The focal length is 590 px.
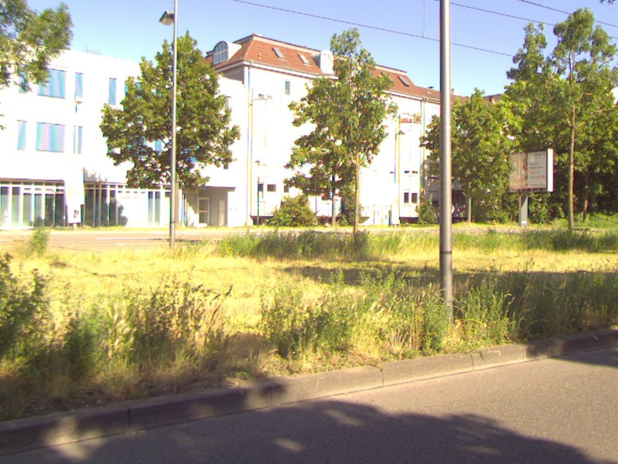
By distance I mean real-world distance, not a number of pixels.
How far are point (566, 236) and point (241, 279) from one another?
13595 mm

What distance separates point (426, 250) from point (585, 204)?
37442mm

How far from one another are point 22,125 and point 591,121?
138ft

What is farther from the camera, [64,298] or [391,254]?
[391,254]

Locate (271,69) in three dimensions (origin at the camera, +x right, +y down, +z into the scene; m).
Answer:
(-3.20, -13.17, 49.44)

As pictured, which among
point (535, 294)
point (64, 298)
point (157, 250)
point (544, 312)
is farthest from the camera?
point (157, 250)

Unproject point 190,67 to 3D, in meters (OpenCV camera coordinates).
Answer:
(-6.29, -8.37, 31.18)

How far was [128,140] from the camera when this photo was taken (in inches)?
1235

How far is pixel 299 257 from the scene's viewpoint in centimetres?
1408

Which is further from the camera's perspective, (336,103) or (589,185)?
(589,185)

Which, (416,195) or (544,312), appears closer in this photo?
(544,312)

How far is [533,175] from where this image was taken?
41486mm

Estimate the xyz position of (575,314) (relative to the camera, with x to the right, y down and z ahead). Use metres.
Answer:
(2.91, 0.86, 6.50)

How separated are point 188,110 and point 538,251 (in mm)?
19779

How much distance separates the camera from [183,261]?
12866 mm

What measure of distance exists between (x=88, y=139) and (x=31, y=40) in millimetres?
26444

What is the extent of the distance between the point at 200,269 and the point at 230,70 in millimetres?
40870

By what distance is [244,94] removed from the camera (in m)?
47.9

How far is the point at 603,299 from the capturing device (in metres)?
6.98

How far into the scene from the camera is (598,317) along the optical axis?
670 cm

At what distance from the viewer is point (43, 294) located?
827 cm

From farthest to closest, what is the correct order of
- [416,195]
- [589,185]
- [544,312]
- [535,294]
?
[416,195]
[589,185]
[535,294]
[544,312]

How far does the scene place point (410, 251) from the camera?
1584 centimetres
